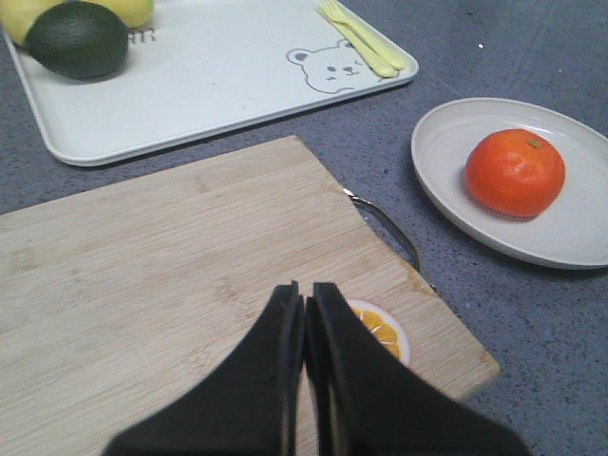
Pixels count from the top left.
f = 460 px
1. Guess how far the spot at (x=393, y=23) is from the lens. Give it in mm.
The spot at (x=393, y=23) sits about 609 mm away.
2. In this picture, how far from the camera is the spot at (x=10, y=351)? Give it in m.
Roughly 0.25 m from the viewpoint.
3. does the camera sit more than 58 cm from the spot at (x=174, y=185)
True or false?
false
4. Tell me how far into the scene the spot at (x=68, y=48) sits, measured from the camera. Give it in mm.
The depth is 403 mm.
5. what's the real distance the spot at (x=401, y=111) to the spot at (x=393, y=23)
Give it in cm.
That's roughly 20 cm.
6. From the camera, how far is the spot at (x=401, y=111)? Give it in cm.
It's about 47 cm away.
